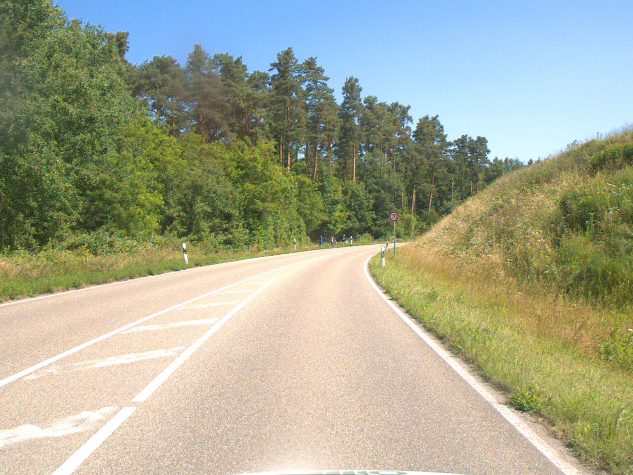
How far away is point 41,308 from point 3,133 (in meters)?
14.5

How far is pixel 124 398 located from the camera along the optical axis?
235 inches

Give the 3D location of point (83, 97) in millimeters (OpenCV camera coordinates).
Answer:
(-11335, -6511, 31172)

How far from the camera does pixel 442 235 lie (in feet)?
124

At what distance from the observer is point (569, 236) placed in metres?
21.4

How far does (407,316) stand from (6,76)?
59.8ft

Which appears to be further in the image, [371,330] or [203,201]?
[203,201]

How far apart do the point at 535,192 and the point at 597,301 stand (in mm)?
16715

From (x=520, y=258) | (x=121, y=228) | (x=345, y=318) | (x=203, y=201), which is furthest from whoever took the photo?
(x=203, y=201)

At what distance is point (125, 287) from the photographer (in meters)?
18.1

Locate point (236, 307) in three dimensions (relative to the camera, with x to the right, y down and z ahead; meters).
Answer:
(-1.68, 1.40, 13.40)

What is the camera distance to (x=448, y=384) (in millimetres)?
6662

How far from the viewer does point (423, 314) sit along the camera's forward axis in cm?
1193

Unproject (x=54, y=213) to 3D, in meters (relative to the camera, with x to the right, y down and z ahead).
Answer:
(-12.47, -1.10, 30.47)

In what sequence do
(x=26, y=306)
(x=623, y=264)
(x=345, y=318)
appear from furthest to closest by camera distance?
(x=623, y=264) > (x=26, y=306) > (x=345, y=318)

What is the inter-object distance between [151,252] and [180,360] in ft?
95.0

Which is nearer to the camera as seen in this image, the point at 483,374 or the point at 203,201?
the point at 483,374

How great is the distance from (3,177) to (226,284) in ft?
37.6

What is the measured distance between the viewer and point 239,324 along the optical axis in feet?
35.8

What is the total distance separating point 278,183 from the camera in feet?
182

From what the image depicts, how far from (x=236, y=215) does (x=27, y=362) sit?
4415 cm

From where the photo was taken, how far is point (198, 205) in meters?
45.0

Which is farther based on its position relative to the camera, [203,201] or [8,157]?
[203,201]
